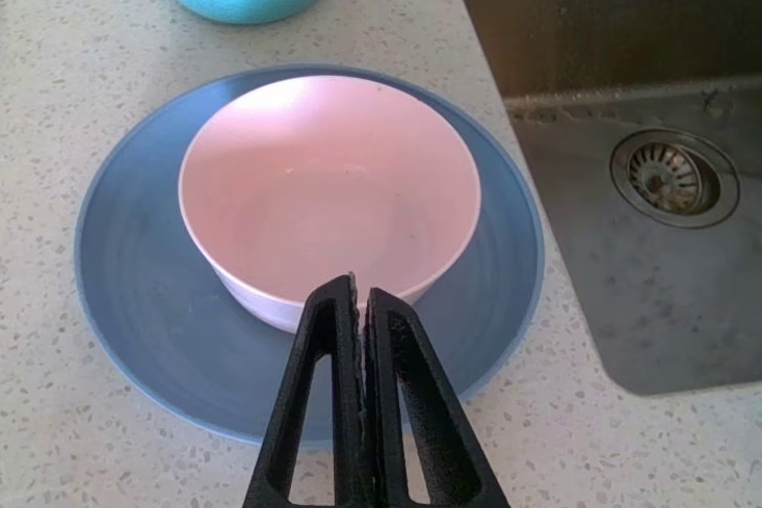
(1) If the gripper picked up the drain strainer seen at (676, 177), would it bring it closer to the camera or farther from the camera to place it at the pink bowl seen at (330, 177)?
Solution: Closer.
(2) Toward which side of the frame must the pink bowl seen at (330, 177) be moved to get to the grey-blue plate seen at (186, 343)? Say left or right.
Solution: Left.
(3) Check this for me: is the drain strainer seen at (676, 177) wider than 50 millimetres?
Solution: Yep.
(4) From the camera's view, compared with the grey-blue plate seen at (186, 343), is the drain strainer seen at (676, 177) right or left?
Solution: Right.
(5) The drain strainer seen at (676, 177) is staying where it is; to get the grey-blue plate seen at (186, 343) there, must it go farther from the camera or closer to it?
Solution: Farther.
